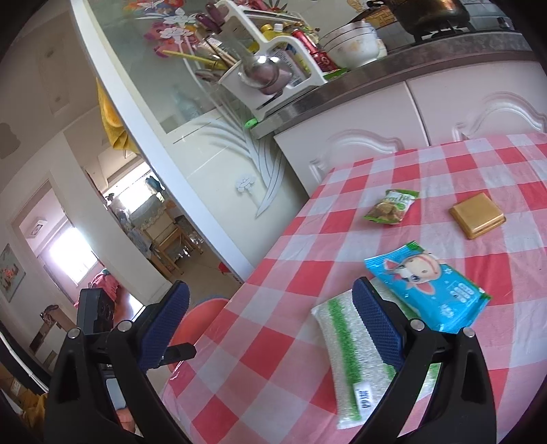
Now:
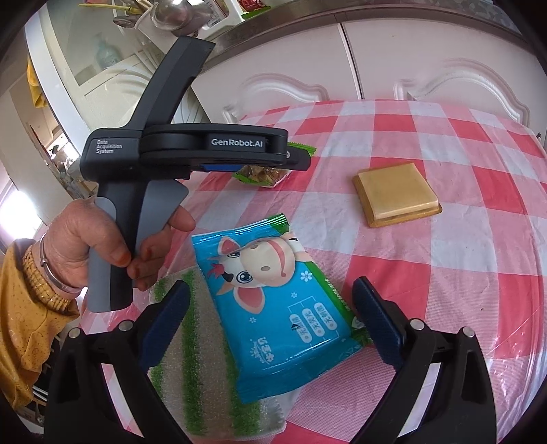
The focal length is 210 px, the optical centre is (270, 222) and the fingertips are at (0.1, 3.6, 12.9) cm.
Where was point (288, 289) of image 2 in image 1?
[442, 280]
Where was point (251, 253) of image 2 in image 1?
[411, 264]
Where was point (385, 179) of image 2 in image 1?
[471, 207]
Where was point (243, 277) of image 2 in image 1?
[415, 278]
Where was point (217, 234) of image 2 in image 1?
[377, 258]
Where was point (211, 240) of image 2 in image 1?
[376, 262]
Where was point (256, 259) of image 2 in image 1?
[416, 267]
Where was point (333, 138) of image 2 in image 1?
[424, 182]
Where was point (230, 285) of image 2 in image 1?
[411, 283]
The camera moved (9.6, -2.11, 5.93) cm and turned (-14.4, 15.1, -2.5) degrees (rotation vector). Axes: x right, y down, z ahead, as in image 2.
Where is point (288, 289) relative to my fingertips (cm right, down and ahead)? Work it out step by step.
Same point in image 1: (442, 280)
Lens distortion: too large to triangulate
Depth by eye ≈ 11.2 cm
Right of the camera = (x - centre x) * depth / focal length = (288 - 270) * 11.2 / 210 = 1.0 cm
Down from the camera = (y - centre y) * depth / focal length = (289 - 222) * 11.2 / 210 = 3.6 cm
Offset = (right, down, depth) - fingertips = (1.0, 3.6, 11.2) - (0.1, 3.6, 12.9) = (0.9, 0.0, -1.7) cm
Would closing now pinch that exact spot? yes
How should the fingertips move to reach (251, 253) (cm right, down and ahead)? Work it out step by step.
Same point in image 1: (411, 264)
Lens distortion: too large to triangulate
Depth by eye ≈ 13.5 cm
Right of the camera = (x - centre x) * depth / focal length = (251 - 270) * 13.5 / 210 = -1.2 cm
Down from the camera = (y - centre y) * depth / focal length = (253 - 222) * 13.5 / 210 = 2.0 cm
Offset = (right, down, depth) - fingertips = (-1.2, 2.0, 13.5) - (0.1, 3.6, 12.9) = (-1.3, -1.6, 0.6) cm
Would closing now pinch that exact spot? maybe
